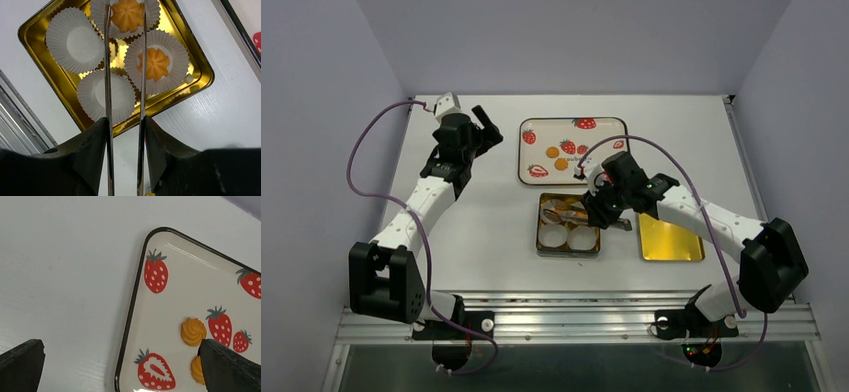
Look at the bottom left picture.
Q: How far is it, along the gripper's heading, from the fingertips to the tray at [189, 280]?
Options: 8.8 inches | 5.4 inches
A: 8.8 inches
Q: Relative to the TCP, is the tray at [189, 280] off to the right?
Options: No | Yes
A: Yes
